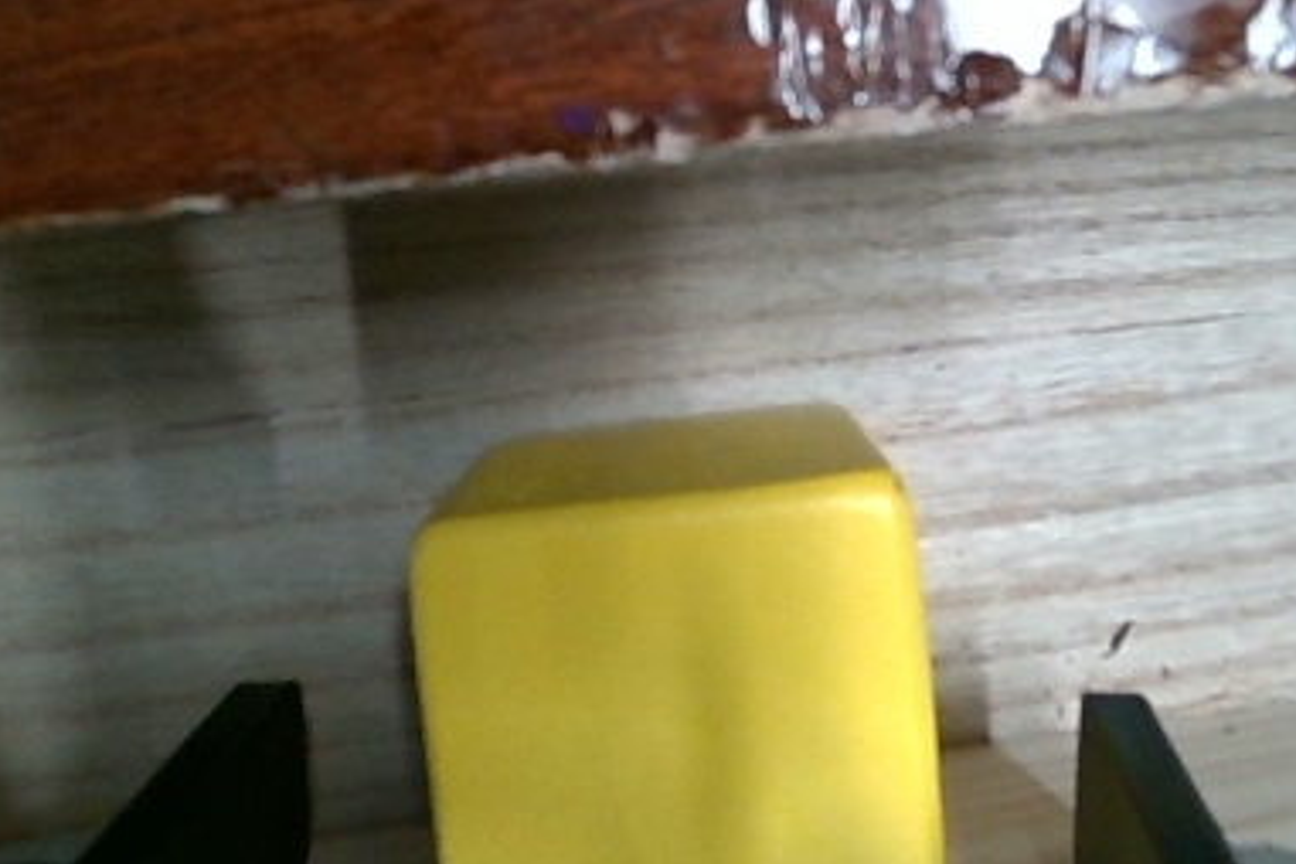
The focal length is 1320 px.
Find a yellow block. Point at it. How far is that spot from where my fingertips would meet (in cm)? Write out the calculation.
Where the fingertips would meet: pixel (704, 726), depth: about 16.4 cm
Yellow block: pixel (665, 613), depth: about 13.2 cm
Forward = object depth - fingertip depth = 13.2 - 16.4 = -3.2 cm
Right of the fingertips: about -0.2 cm
Down from the fingertips: about -2.3 cm
Distance = sqrt(forward^2 + right^2 + down^2) = sqrt((-3.2)^2 + (-0.2)^2 + (-2.3)^2) = 3.9 cm
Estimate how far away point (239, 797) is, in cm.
13.2
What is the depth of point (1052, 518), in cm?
18.4
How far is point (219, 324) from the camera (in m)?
0.175
